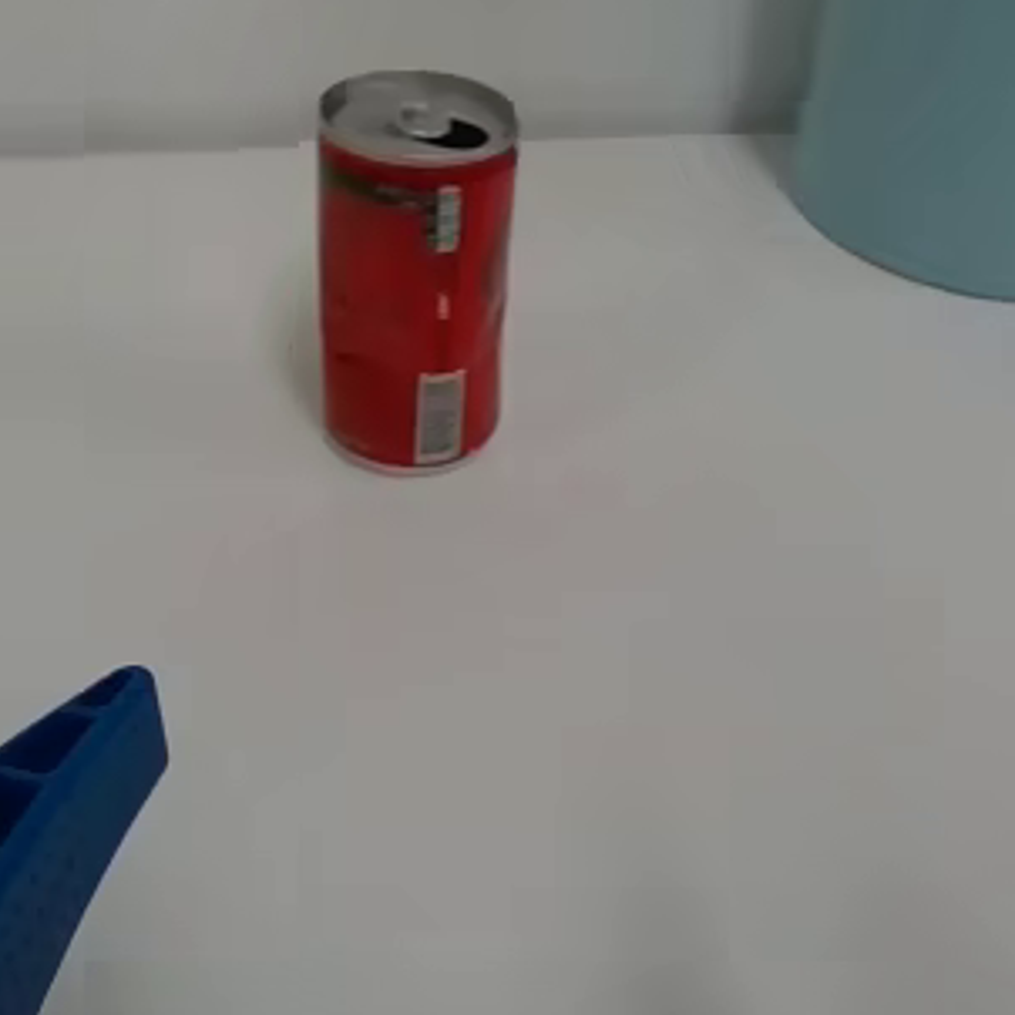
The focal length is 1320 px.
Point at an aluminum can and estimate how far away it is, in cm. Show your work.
Position in the image: (411, 273)
Endpoints: (418, 72), (418, 472)
Size in pixels = 472 - 72 = 400 px
Real size ≈ 11.0 cm
Distance = focal length · real size / size in pixels = 1320 · 11.0 / 400 = 36.3 cm
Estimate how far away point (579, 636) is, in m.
0.318
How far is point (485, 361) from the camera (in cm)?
36.3
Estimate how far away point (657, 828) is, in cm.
27.1
